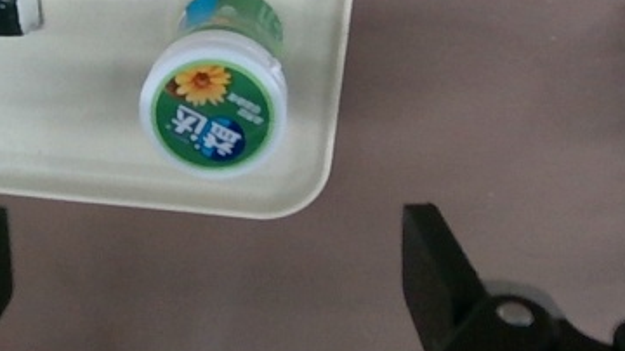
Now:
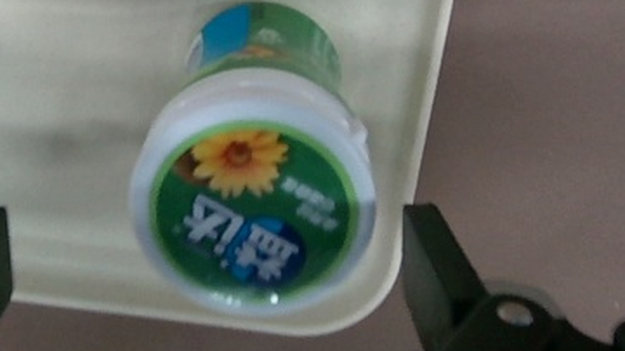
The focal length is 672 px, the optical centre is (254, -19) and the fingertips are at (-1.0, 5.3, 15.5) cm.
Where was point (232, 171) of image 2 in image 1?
[199, 90]
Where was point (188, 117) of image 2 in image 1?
[172, 59]
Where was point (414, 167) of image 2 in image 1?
[335, 98]
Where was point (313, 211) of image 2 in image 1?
[247, 112]
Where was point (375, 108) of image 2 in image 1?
[308, 59]
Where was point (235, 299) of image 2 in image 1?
[205, 167]
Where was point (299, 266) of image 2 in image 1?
[242, 147]
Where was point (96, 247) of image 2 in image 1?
[118, 163]
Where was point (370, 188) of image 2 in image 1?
[283, 98]
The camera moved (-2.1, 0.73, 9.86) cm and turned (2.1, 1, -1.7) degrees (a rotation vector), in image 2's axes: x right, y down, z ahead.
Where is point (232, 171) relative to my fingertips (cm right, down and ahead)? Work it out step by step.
Same point in image 1: (199, 90)
Lens distortion: small
Corrected for the turn = (199, 90) rotated by (-2.1, -1, 1.7) degrees = (183, 114)
Shift in y = 114 - 171 = -57 px
Pixels from centre = 114 - (-19) = 133 px
Depth = (focal length * move down - pixels from centre * move ahead) / shift = (672 * 0.73 - 133 * 9.86) / (-57) = (490.56 - 1311.38) / (-57) = -820.82 / (-57) = 14.4 cm
Right of the camera = (x - centre x) * depth / focal length = (232 - 254) * 14.4 / 672 = -0.5 cm
Down from the camera = (y - centre y) * depth / focal length = (171 - (-19)) * 14.4 / 672 = 4.1 cm
Offset = (right, down, depth) - fingertips = (-0.5, 4.1, 14.4) - (-1.0, 5.3, 15.5) = (0.5, -1.2, -1.1) cm
Between the fingers? maybe
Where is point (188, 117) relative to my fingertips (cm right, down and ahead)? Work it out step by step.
Same point in image 1: (172, 59)
Lens distortion: small
Corrected for the turn = (172, 59) rotated by (-2.1, -1, 1.7) degrees = (157, 82)
Shift in y = 82 - 117 = -35 px
Pixels from centre = 82 - (-19) = 101 px
Depth = (focal length * move down - pixels from centre * move ahead) / shift = (672 * 0.73 - 101 * 9.86) / (-35) = (490.56 - 995.86) / (-35) = -505.3 / (-35) = 14.4 cm
Right of the camera = (x - centre x) * depth / focal length = (188 - 254) * 14.4 / 672 = -1.4 cm
Down from the camera = (y - centre y) * depth / focal length = (117 - (-19)) * 14.4 / 672 = 2.9 cm
Offset = (right, down, depth) - fingertips = (-1.4, 2.9, 14.4) - (-1.0, 5.3, 15.5) = (-0.4, -2.4, -1.1) cm
Between the fingers? no
